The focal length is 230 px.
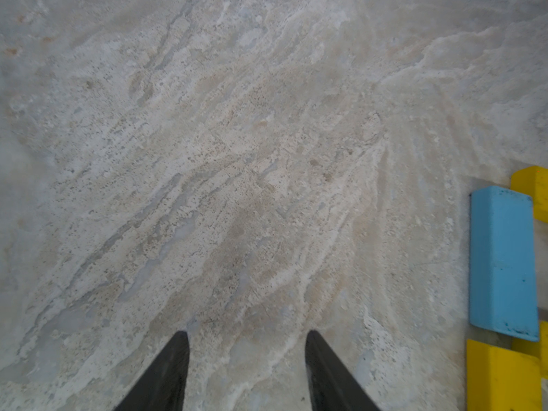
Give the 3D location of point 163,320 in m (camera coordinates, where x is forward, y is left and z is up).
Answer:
(0.130, 0.066, -0.064)

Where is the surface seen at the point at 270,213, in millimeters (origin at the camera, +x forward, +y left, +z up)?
(157, 3, -5)

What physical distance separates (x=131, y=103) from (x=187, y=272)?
121 millimetres

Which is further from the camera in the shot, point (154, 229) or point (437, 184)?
point (437, 184)

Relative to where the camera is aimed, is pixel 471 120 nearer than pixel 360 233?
No

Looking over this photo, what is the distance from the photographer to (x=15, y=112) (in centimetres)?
14.1

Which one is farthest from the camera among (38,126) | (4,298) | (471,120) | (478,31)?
(478,31)

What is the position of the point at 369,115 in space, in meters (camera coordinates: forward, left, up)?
(0.188, -0.072, 0.065)

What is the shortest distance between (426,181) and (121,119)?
0.736 ft

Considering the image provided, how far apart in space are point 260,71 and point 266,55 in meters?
0.015

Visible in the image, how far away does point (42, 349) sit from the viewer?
0.115 metres

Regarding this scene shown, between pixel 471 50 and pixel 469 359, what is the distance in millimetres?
228

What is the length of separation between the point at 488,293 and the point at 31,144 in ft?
1.016

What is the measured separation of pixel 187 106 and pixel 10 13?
155 mm

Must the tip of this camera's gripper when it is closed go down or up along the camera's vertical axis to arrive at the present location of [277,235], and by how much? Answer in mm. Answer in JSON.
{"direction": "up", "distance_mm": 33}

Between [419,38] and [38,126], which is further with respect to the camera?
[419,38]

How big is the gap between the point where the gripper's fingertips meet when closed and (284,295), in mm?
55

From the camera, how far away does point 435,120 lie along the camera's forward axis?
0.647 feet

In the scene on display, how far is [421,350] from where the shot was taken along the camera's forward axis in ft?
0.504

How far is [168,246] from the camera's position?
0.140m

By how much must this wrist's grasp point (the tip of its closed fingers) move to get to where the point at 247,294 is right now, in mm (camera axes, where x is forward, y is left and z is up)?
(48, 6, 0)

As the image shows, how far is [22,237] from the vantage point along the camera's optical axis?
0.125 m

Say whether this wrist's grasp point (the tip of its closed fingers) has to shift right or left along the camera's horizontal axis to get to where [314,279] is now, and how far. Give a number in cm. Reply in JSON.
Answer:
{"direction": "right", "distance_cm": 3.6}

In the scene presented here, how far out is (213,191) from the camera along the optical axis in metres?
0.153

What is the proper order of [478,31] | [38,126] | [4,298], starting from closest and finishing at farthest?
1. [4,298]
2. [38,126]
3. [478,31]

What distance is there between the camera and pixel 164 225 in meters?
0.142

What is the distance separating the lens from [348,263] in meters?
0.158
